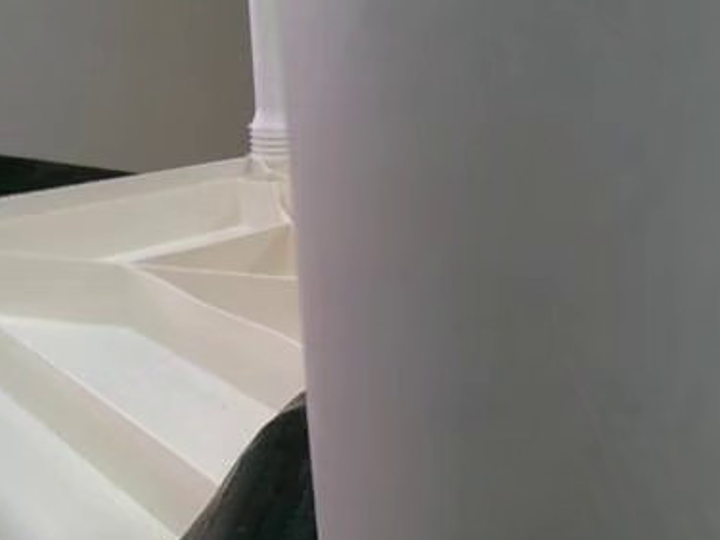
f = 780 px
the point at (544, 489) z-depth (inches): 1.9
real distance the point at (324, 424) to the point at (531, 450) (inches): 0.6
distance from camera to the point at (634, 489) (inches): 1.9
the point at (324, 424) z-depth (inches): 2.2
